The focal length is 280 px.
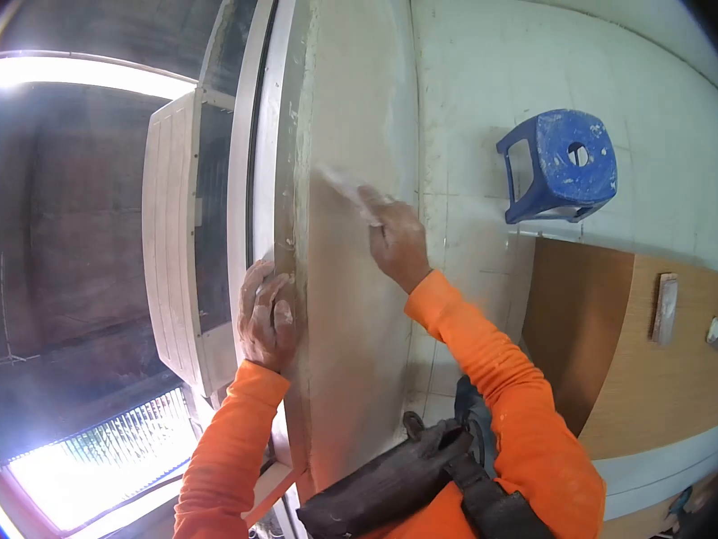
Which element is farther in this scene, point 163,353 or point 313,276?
point 163,353

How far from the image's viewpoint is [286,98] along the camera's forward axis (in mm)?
327

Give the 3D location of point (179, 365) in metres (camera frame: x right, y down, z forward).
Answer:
(-0.571, 0.309, 0.707)

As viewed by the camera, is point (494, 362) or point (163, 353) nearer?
point (494, 362)

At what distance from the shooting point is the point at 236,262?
0.382 meters

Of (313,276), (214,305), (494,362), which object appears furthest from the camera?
(214,305)

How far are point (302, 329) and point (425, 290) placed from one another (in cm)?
19.2

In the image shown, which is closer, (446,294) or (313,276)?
(446,294)

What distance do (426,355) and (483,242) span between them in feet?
1.750

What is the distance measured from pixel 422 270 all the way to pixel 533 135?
50.7cm

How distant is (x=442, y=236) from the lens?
1.073 meters

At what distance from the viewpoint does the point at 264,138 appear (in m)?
0.335

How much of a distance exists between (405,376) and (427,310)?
2.920ft

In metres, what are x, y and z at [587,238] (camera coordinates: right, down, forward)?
(0.923, -0.122, 0.824)

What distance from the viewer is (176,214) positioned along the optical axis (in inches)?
22.73

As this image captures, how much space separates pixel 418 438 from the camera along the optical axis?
285mm

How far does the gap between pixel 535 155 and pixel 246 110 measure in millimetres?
644

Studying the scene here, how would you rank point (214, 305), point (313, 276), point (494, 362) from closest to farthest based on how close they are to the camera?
1. point (494, 362)
2. point (313, 276)
3. point (214, 305)

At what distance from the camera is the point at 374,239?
37.8cm

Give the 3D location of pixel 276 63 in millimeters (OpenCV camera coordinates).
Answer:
(-119, -304, 310)

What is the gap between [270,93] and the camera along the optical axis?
0.323 meters

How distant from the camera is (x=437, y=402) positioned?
1187 mm

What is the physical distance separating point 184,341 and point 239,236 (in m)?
0.500
